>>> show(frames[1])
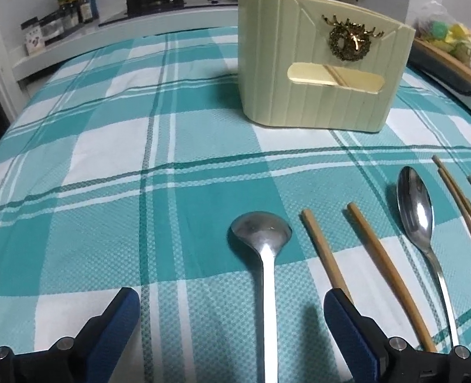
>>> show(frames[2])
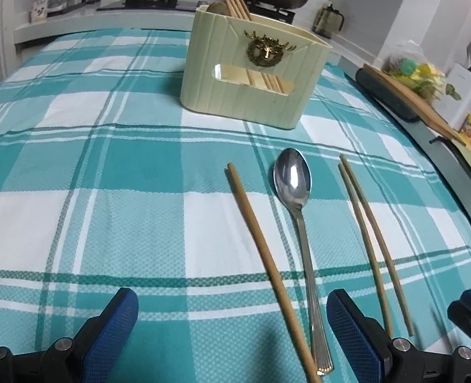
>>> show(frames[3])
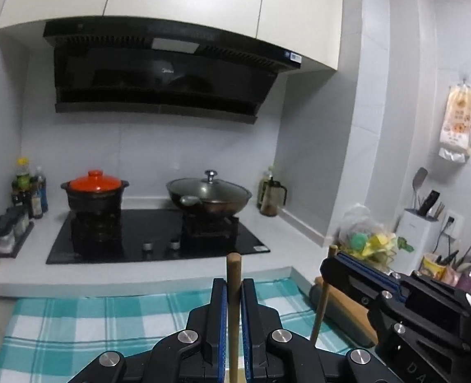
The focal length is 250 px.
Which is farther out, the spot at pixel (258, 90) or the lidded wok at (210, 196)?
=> The spot at pixel (258, 90)
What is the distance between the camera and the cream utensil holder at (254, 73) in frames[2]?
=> 27.8 centimeters
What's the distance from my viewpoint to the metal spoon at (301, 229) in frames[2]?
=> 20.8 centimeters
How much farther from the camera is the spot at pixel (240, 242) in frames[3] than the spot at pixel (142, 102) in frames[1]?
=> 64.2 centimeters
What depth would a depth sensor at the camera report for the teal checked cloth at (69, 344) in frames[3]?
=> 39.8 centimeters
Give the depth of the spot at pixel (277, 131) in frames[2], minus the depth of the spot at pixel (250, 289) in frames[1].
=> 19.0 centimeters
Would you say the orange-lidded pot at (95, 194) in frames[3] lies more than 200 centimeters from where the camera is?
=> No
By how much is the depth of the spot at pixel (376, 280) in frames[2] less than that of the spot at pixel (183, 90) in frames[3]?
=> 75.3 centimeters
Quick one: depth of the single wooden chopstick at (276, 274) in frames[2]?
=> 16.9 centimeters
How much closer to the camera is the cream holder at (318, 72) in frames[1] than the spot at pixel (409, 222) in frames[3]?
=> 61.3 centimeters
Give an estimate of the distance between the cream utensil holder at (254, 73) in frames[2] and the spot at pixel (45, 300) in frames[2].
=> 29.8 centimeters
